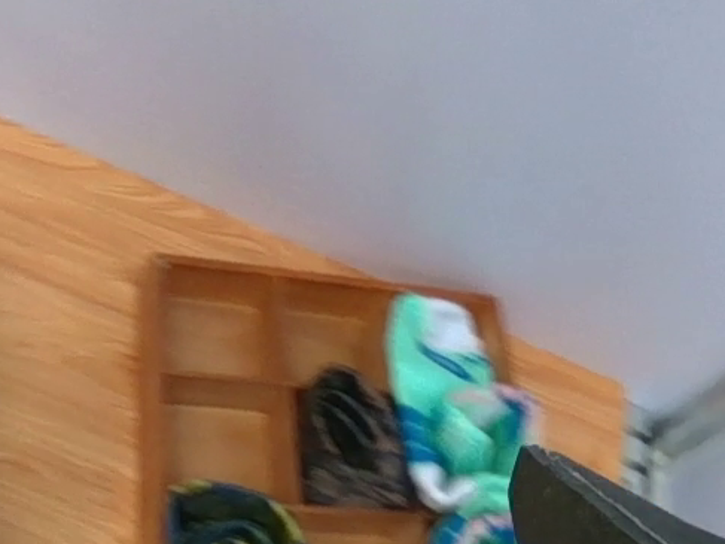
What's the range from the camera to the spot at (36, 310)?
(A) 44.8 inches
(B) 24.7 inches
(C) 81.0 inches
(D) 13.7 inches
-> B
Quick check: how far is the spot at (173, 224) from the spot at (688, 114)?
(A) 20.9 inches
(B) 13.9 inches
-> B
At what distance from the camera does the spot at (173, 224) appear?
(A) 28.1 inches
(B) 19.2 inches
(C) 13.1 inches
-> A
